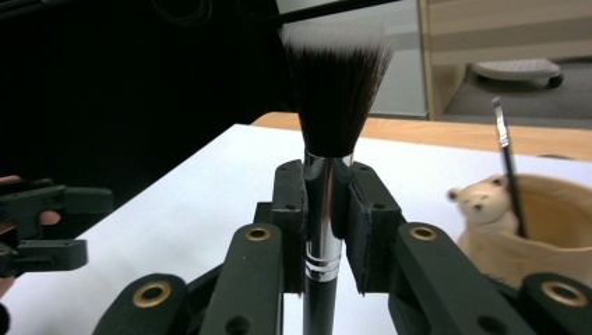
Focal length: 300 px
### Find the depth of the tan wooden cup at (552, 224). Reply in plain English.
Relative to the camera, the tan wooden cup at (552, 224) sits at a depth of 22.0 centimetres.

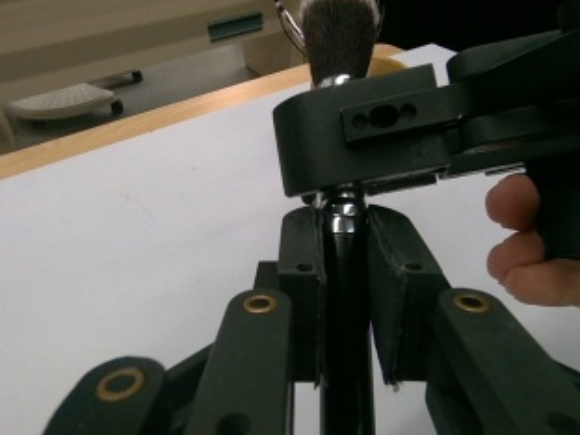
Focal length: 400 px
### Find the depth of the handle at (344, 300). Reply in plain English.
Relative to the camera, the handle at (344, 300) sits at a depth of 8.6 centimetres.

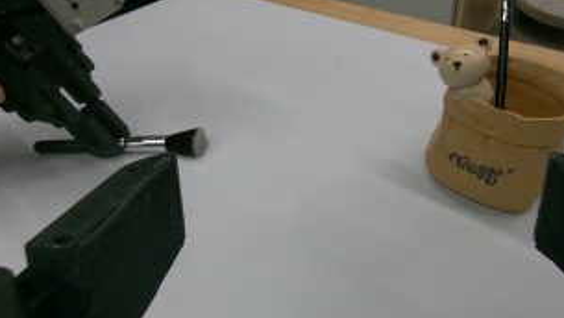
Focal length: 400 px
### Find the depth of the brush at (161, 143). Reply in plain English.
Relative to the camera, the brush at (161, 143) sits at a depth of 33.8 centimetres.

